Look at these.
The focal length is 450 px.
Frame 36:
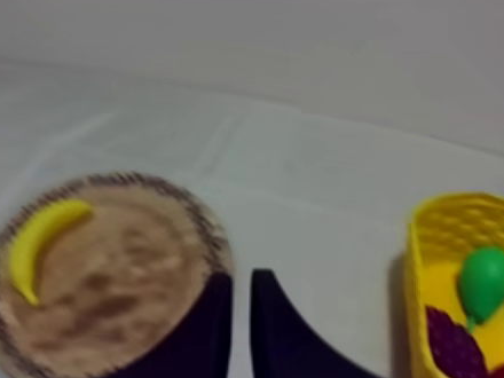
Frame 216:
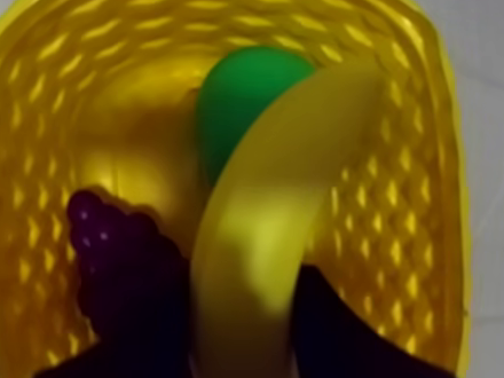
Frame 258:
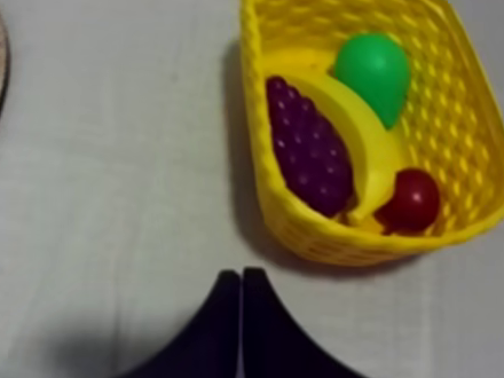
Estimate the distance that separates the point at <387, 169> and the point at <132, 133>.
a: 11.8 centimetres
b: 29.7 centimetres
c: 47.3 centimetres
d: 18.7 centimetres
d
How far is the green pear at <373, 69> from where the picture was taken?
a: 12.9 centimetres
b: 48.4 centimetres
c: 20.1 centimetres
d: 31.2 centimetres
d
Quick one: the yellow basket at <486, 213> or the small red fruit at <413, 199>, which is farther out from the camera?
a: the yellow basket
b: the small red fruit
b
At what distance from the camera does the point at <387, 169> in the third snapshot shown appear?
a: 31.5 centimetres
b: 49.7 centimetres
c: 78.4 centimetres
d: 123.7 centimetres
a
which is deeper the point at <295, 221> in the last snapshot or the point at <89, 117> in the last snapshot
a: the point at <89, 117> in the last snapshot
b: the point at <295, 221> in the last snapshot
a
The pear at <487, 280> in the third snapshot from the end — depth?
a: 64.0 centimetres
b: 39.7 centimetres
b
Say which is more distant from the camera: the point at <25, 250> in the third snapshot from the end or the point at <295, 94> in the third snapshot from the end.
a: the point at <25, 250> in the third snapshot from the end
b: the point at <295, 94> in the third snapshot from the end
b
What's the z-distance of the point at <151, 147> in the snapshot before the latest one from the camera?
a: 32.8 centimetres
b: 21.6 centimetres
b
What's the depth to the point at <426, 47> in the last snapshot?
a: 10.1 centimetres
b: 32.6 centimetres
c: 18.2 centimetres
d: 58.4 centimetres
b
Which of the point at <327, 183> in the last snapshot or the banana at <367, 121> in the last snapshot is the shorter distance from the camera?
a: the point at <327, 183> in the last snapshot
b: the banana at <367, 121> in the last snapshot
a
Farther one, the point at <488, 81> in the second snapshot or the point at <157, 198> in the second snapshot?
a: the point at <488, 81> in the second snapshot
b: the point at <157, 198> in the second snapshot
a
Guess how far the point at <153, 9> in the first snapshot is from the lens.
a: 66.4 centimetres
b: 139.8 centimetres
a
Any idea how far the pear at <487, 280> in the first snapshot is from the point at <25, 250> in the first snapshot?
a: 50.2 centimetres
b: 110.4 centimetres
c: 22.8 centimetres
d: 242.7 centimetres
a
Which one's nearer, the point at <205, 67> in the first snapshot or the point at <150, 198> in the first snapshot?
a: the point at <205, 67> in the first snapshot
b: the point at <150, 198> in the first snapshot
b
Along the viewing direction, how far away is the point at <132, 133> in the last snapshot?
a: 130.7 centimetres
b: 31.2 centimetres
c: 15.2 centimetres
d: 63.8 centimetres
b
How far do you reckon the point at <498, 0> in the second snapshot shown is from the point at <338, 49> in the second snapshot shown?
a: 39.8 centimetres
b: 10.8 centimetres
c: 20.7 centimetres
c
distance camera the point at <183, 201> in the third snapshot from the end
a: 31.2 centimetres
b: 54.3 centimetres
b
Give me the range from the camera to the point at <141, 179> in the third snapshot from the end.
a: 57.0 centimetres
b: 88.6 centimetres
a
